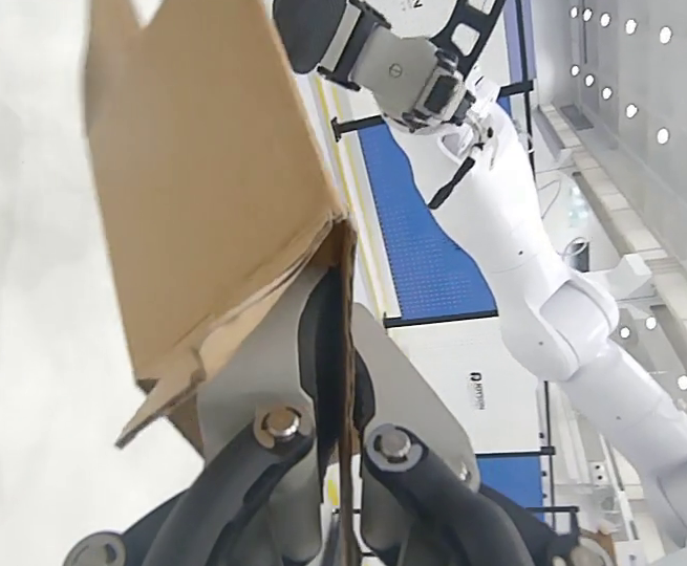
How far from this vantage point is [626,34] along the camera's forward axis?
6045 mm

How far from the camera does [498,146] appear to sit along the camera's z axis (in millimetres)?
423

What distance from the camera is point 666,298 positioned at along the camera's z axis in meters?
5.345

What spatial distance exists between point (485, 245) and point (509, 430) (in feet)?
12.691

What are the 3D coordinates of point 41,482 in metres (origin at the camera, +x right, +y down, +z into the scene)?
(-0.173, 0.114, 0.275)

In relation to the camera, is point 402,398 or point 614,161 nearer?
point 402,398

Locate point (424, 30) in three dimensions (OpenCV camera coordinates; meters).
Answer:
(0.447, -1.394, 2.827)

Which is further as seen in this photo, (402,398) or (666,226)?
(666,226)

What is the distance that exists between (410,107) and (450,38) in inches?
3.89

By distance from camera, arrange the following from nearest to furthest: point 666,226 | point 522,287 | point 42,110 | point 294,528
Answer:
point 294,528 < point 42,110 < point 522,287 < point 666,226

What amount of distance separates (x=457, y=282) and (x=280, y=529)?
353.8 centimetres

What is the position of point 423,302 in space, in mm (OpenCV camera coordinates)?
(578, 143, 3654)

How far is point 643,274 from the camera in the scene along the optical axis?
541.1 centimetres

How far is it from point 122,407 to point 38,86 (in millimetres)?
216

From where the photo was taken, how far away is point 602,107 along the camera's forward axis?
6.632m

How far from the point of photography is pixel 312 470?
0.288 feet

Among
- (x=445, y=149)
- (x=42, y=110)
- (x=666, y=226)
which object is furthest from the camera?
(x=666, y=226)

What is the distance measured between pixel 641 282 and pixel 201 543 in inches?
247.49

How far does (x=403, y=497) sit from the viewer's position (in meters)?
0.080

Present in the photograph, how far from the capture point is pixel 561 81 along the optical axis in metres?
6.683

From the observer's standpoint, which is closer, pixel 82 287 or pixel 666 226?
pixel 82 287

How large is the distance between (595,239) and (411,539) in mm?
6801

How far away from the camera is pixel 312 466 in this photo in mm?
88
